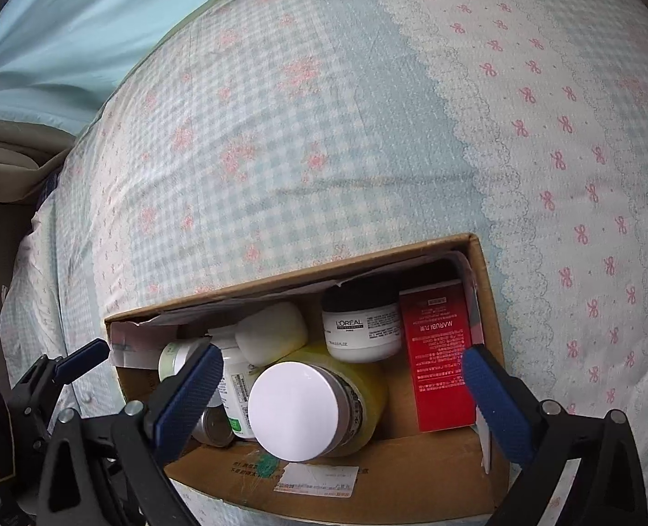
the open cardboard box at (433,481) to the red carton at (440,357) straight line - 9 cm
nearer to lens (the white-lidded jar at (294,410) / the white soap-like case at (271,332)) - the white-lidded jar
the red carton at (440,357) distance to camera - 16 cm
